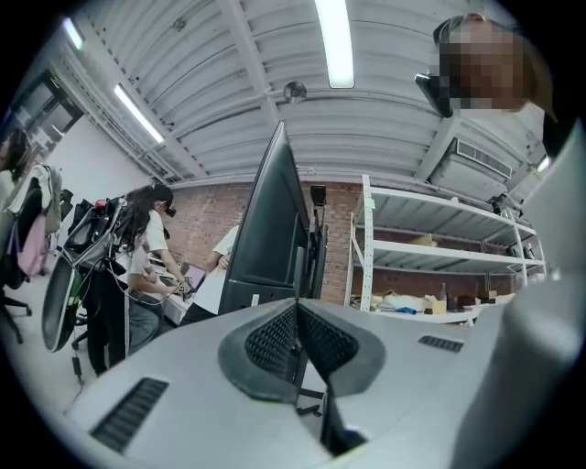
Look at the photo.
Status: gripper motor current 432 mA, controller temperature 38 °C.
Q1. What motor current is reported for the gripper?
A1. 432 mA

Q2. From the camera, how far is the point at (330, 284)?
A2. 134 cm.

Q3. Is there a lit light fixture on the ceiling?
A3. Yes, there is a lit light fixture on the ceiling.

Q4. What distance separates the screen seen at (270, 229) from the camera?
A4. 38 cm.

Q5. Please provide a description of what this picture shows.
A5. The picture is a fisheye view of an indoor workspace with several people on the left, a dark upright panel in the centre, and white shelving on the right in front of a brick wall.

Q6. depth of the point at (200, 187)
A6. 246 cm.

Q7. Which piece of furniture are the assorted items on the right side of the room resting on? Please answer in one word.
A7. Shelf

